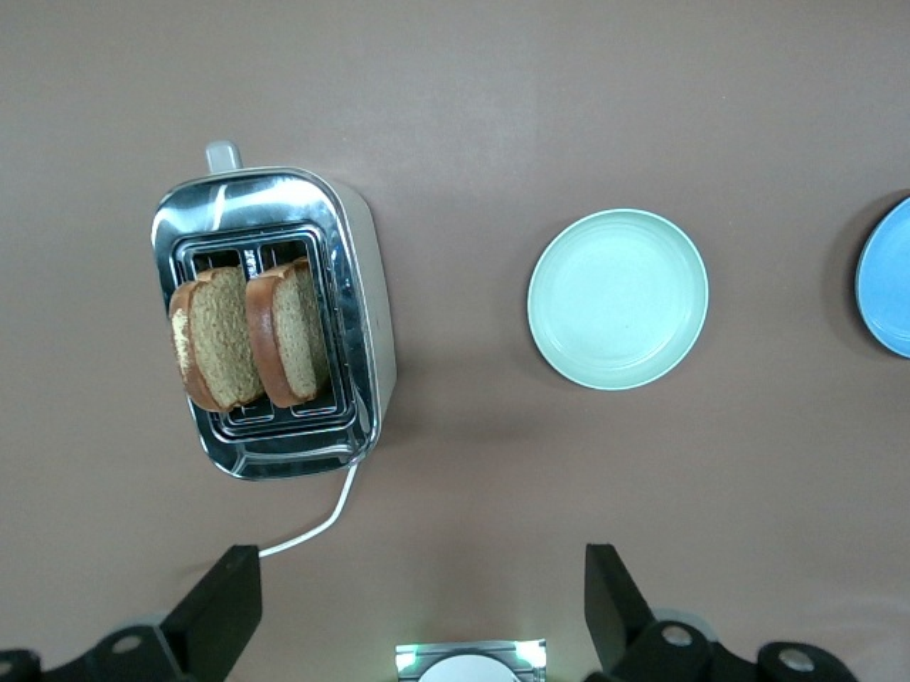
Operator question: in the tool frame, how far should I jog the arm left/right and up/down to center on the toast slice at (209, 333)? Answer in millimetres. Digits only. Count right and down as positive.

-174, -51

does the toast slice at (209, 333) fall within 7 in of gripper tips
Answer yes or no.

no

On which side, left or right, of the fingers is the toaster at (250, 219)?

left

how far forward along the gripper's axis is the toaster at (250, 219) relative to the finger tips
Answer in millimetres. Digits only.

259

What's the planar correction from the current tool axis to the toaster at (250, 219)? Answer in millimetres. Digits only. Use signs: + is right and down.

-146, -136

